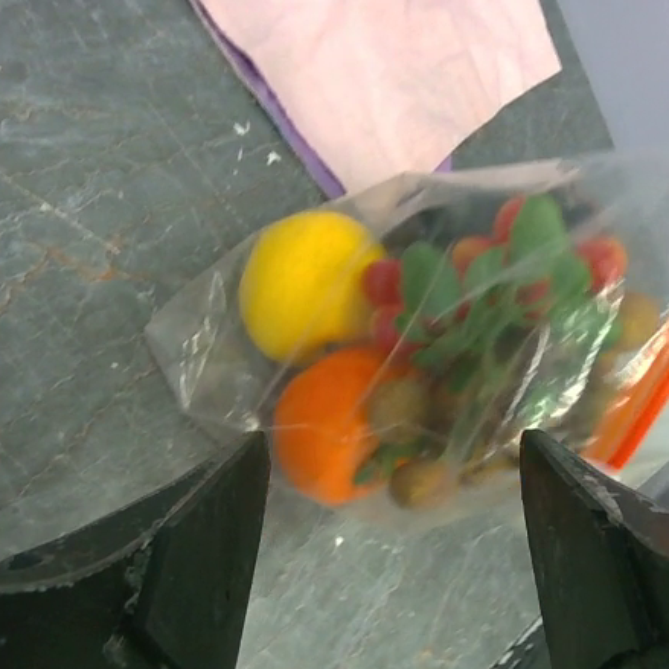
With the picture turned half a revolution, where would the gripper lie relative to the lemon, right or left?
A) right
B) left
B
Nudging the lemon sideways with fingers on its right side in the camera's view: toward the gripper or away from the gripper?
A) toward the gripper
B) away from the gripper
B
